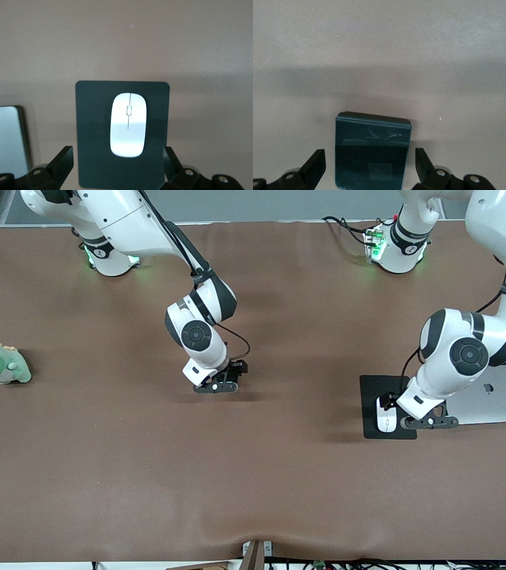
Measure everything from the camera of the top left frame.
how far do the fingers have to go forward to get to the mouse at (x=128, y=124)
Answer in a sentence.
The fingertips would draw level with the mouse at (x=128, y=124) after a forward move of 9 centimetres.
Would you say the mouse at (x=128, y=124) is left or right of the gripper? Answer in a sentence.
Relative to the end effector, the mouse at (x=128, y=124) falls on the right.
